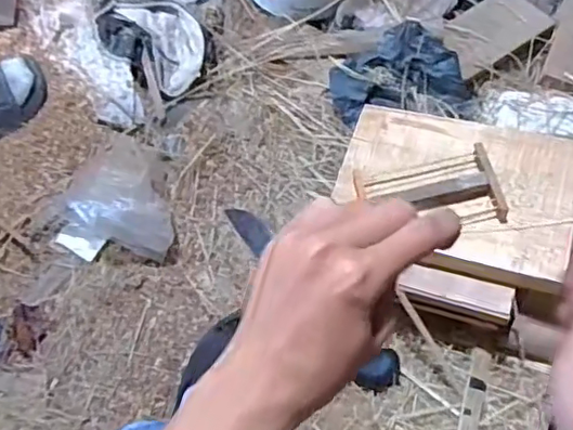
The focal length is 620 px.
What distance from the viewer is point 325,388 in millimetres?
285

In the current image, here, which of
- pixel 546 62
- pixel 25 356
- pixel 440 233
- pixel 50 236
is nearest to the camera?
pixel 440 233

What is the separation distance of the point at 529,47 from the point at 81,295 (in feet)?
2.760

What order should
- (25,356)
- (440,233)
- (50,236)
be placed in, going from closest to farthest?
(440,233)
(25,356)
(50,236)

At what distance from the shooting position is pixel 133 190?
0.894m

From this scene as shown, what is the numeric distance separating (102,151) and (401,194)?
526 millimetres

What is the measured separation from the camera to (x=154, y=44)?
3.494 feet

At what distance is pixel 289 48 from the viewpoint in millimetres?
1104

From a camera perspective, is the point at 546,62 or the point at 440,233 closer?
the point at 440,233

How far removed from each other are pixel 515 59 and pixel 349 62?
0.287 m

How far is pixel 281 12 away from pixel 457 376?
0.718 meters

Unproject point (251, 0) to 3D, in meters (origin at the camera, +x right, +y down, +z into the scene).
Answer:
(-0.066, -0.411, 1.174)

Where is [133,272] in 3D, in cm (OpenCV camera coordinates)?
(-23.0, 8.6, 93.6)

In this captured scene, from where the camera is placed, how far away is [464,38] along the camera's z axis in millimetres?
1043

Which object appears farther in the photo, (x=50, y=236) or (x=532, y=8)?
(x=532, y=8)

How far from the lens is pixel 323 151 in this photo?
100.2cm

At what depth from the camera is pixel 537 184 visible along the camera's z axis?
737 mm

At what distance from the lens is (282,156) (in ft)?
3.295

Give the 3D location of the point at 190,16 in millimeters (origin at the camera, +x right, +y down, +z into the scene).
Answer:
(-168, -345, 1070)

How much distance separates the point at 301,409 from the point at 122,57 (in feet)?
2.903

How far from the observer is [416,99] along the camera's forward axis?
3.384 feet

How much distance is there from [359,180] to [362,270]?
0.512 m

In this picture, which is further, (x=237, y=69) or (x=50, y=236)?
(x=237, y=69)
